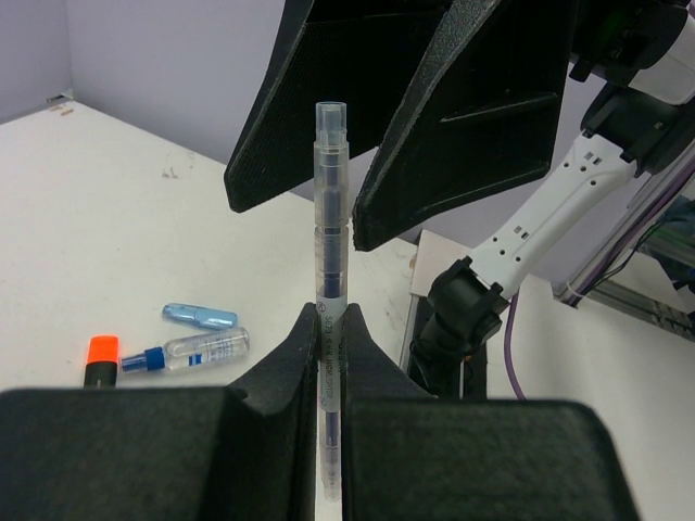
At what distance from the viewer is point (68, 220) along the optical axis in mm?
552

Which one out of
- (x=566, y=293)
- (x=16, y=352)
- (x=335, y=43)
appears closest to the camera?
(x=335, y=43)

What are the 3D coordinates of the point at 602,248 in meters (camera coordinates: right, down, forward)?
(0.433, -0.028, 0.733)

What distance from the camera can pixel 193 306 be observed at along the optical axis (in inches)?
19.82

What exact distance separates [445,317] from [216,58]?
580 mm

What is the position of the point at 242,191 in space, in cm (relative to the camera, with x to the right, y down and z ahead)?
(-3.4, -2.2, 12.9)

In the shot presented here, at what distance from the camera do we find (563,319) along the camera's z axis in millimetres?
755

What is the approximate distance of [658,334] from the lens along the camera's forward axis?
0.828 m

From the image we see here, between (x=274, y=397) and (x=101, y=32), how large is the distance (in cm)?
90.0

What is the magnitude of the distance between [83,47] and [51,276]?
51.3 centimetres

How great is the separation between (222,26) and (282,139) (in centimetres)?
67.9

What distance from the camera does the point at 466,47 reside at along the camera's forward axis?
103mm

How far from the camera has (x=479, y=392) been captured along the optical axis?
563 mm

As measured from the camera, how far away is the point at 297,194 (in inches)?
32.08

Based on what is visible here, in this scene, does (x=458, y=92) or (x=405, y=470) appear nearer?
(x=405, y=470)

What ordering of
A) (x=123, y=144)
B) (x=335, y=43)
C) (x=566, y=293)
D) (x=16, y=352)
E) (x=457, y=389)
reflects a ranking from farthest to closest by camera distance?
(x=566, y=293), (x=123, y=144), (x=457, y=389), (x=16, y=352), (x=335, y=43)

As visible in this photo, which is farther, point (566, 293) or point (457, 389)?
point (566, 293)

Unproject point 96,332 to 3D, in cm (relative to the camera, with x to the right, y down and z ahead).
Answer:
(-27.7, 7.4, 44.9)

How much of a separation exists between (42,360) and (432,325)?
42.6 centimetres

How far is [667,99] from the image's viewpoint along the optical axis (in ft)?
1.193

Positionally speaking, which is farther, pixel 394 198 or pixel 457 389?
pixel 457 389

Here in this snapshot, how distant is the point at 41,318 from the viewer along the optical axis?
441mm

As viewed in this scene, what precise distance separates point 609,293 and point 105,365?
91.8 cm
